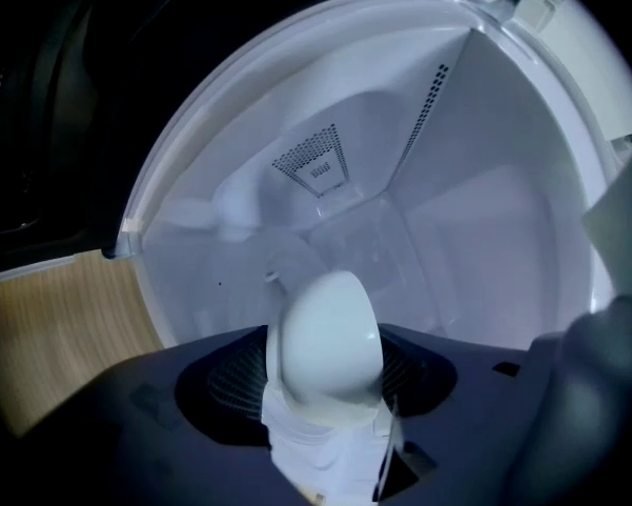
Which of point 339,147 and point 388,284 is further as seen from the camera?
point 388,284

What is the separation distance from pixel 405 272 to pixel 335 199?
0.188m

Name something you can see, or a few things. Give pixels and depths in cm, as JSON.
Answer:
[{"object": "white bowl", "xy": [329, 338], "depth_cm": 6.4}]

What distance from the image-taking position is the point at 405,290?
28.0 centimetres

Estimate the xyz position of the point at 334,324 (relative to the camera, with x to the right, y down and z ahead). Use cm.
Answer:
(0.8, 3.1, 6.6)

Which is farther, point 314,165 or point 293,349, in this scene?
point 314,165

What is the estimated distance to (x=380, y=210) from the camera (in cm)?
27.5

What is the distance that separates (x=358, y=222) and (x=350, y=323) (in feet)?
0.821

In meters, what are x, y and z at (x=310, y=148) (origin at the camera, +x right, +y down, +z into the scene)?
(-0.004, -0.079, 0.107)

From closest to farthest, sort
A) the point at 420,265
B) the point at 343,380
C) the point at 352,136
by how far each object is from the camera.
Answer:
the point at 343,380
the point at 352,136
the point at 420,265

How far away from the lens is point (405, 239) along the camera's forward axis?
0.881 ft

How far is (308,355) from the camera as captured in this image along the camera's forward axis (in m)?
0.063

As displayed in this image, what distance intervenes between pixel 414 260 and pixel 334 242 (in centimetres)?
15.6

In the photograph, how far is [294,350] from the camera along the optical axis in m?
0.064

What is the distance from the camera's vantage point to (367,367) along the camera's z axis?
61 millimetres

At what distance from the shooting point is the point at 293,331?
67 millimetres

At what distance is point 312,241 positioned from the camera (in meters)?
0.313

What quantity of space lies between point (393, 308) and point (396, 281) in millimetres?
57
